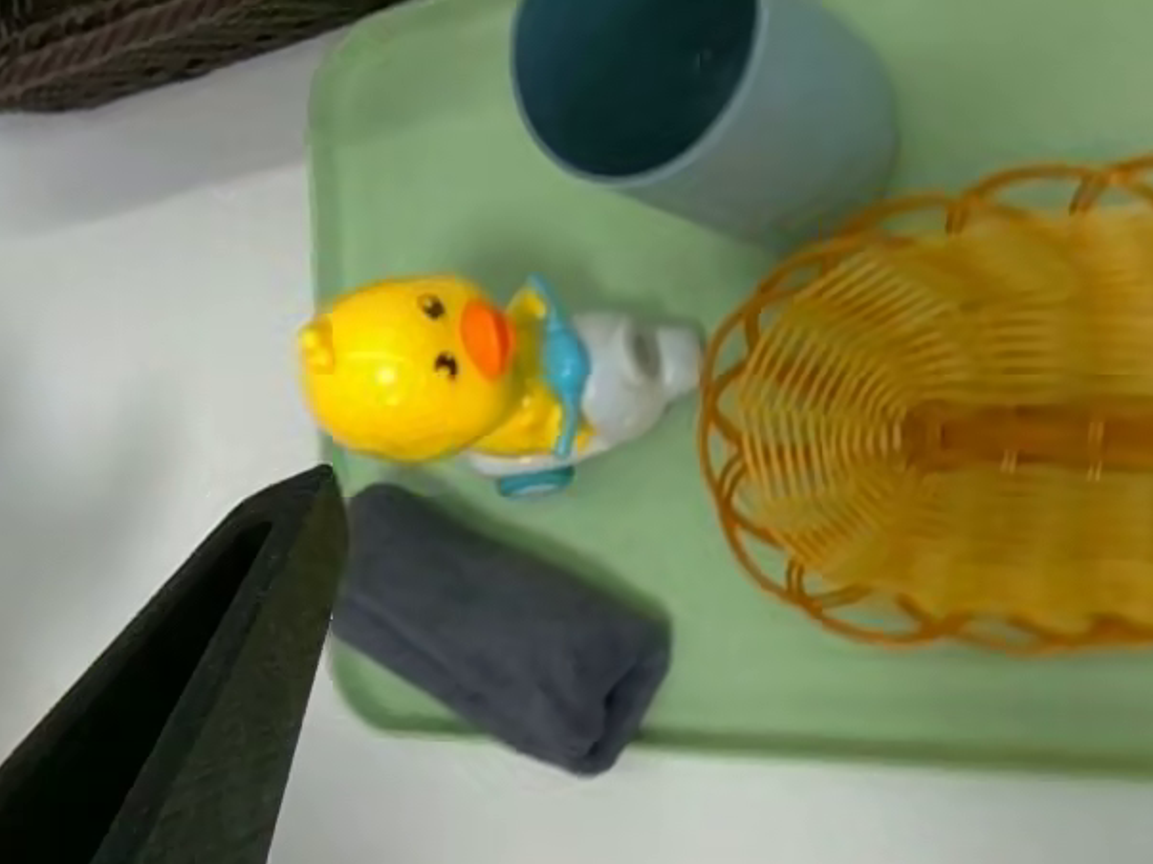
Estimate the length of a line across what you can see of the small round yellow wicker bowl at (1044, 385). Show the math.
True size ≈ 13.6 cm
Edges: (1051, 167), (1094, 646)
Size in pixels = √((1094 − 1051)² + (646 − 167)²) = 481 px
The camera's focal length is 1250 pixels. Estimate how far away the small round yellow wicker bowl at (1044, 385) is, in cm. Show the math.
Depth = focal length × true size ÷ size in pixels = 1250 × 13.6 ÷ 481 = 35.3 cm
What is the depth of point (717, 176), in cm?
30.0
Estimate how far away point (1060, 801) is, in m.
0.355
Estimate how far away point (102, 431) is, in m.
0.562
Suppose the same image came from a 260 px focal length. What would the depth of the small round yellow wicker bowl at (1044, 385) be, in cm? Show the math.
Depth = focal length × true size ÷ size in pixels = 260 × 13.6 ÷ 481 = 7.4 cm
